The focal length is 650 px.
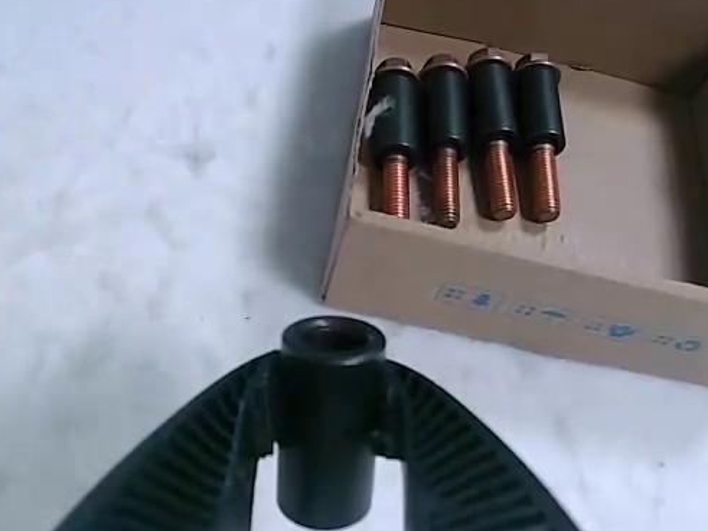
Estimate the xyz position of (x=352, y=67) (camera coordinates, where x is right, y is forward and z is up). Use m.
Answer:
(-0.001, 0.276, 0.084)

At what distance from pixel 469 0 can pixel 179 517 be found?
23.8 cm

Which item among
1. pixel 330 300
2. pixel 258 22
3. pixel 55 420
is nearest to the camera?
pixel 55 420

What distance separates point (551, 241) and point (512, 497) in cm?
16.2

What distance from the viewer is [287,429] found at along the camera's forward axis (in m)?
0.125

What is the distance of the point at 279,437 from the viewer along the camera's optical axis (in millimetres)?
127

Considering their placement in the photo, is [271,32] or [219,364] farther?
[271,32]

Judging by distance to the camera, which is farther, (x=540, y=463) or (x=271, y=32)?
(x=271, y=32)

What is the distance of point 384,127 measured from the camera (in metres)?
0.231

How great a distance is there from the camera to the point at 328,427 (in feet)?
0.396

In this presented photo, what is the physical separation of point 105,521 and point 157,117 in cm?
18.7

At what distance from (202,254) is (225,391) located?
10.7cm

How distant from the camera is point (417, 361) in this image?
0.685ft

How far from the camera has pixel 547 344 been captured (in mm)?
210

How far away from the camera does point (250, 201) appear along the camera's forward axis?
232mm

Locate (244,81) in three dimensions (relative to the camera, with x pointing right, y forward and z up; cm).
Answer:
(-4.4, 26.2, 7.3)

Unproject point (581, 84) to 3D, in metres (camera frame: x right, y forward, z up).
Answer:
(0.100, 0.285, 0.079)

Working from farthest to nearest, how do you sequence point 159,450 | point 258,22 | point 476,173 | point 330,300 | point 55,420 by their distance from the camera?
point 258,22 → point 476,173 → point 330,300 → point 55,420 → point 159,450

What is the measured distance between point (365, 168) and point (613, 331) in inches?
4.11

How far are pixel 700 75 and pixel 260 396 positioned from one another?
0.821 ft

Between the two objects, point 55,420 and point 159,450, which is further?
point 55,420

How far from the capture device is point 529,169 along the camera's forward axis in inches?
9.62

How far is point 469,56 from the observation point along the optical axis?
0.280 meters
